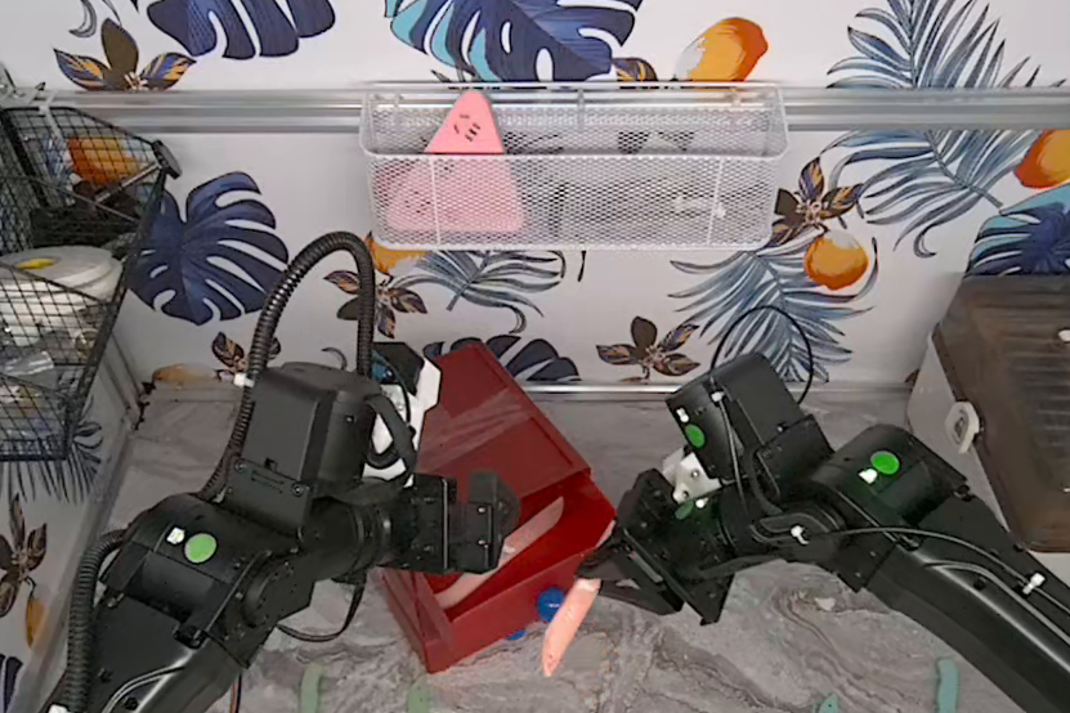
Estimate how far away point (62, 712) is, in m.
0.431
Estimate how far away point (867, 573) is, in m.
0.523
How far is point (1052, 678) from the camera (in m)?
0.465
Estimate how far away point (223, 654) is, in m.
0.467
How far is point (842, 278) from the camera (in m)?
1.151
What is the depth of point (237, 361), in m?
1.261
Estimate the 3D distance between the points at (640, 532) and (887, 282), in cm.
67.4
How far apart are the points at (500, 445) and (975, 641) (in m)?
0.488
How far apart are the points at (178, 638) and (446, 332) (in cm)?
81.4
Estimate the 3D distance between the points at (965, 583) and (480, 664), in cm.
59.1
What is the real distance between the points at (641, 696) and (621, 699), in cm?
2.2
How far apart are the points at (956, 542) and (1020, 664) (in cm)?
6.8
